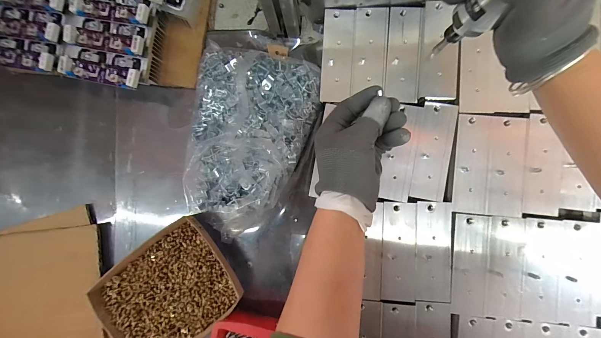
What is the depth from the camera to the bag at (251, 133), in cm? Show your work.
Edges: (260, 31), (230, 236)
Physical size across the view ≈ 27.5 cm
Size in pixels = √((260 − 230)² + (236 − 31)²) = 207 px
Focal length ≈ 280 px
Distance = focal length × physical size / size in pixels = 280 × 27.5 / 207 = 37.2 cm
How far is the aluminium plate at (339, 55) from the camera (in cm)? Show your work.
Edges: (339, 9), (334, 102)
Physical size across the view ≈ 12.2 cm
Size in pixels = √((339 − 334)² + (102 − 9)²) = 93 px
Distance = focal length × physical size / size in pixels = 280 × 12.2 / 93 = 36.7 cm
